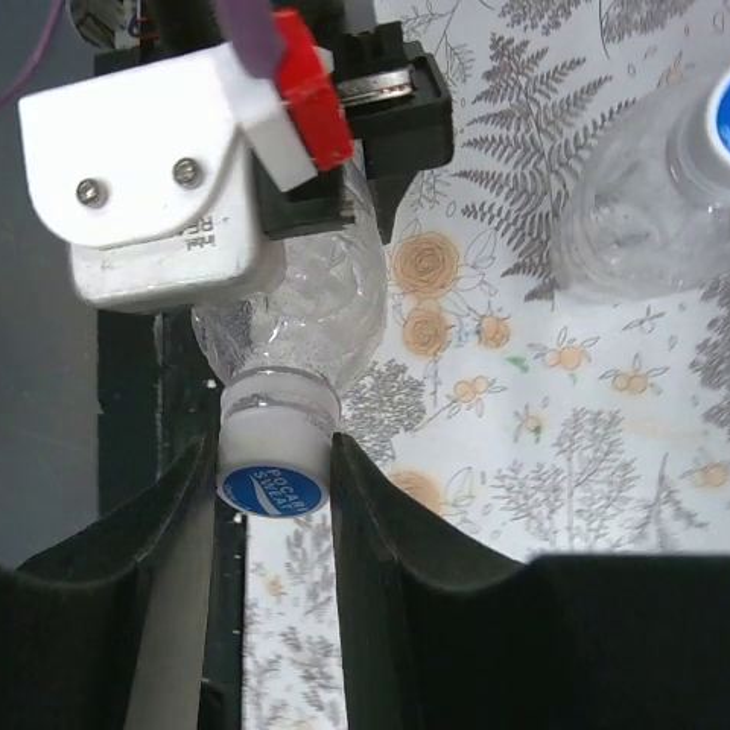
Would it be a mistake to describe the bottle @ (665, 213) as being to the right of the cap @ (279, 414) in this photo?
no
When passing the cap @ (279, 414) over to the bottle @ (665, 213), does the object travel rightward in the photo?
yes
